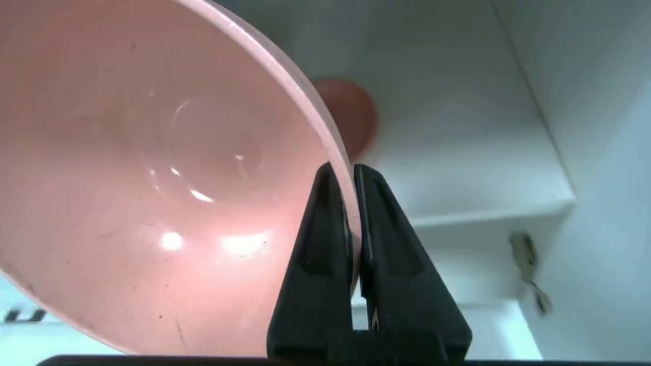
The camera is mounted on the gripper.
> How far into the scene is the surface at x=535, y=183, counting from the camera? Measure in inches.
Estimated at 11.4in.
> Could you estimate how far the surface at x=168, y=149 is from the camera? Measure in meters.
I'd estimate 0.150m.
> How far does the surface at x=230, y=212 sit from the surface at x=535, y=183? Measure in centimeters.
Close to 26.7cm.
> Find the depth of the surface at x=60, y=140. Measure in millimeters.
Somewhere near 136mm.
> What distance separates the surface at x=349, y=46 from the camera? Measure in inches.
19.5in.
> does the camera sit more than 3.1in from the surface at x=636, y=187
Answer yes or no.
Yes.
